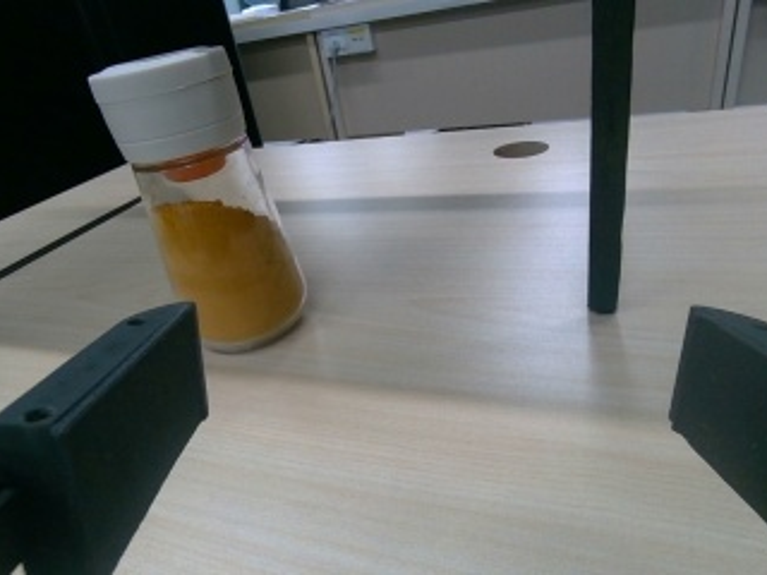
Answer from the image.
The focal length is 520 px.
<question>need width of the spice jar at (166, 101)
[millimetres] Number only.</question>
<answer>45</answer>
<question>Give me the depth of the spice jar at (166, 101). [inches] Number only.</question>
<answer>7</answer>
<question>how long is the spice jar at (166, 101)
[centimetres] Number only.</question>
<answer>12</answer>
